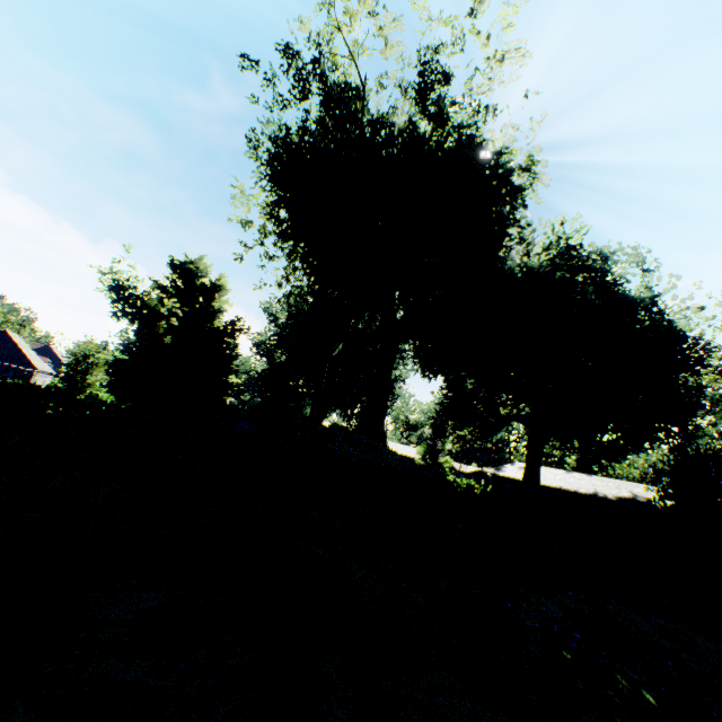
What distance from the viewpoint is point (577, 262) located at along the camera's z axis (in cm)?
2705

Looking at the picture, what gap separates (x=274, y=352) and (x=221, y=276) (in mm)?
15657

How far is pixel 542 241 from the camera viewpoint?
28.8 metres

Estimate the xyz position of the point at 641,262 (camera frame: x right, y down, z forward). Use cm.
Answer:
(2336, -822, 3008)

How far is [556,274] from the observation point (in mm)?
29406

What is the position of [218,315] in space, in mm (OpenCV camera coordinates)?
(-21705, -6949, 54906)

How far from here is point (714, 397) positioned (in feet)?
105

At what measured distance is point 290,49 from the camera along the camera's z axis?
610 inches

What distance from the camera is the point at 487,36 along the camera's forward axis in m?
15.5

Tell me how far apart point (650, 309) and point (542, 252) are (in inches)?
386

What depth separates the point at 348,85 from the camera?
16922mm

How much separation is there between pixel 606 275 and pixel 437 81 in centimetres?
1827

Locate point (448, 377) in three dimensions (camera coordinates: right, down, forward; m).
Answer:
(10.51, 1.97, 43.41)

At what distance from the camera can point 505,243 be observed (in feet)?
95.5

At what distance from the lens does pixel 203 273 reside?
2062 inches
